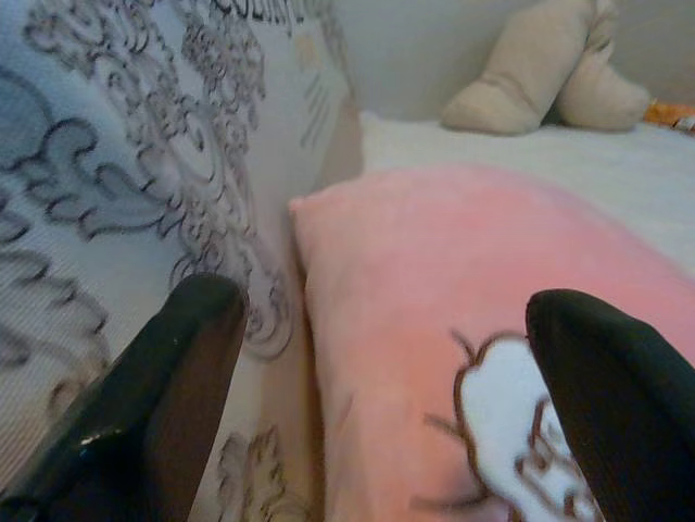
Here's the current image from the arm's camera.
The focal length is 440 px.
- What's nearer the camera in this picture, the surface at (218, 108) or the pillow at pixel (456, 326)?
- the pillow at pixel (456, 326)
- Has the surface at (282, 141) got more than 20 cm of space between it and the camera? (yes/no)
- yes
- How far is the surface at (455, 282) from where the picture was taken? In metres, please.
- approx. 0.210 m
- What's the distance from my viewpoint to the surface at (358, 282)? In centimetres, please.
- approx. 23.4 cm
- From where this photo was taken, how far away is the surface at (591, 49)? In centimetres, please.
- approx. 104.8 cm
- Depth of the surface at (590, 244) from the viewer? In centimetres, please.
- approx. 23.9 cm
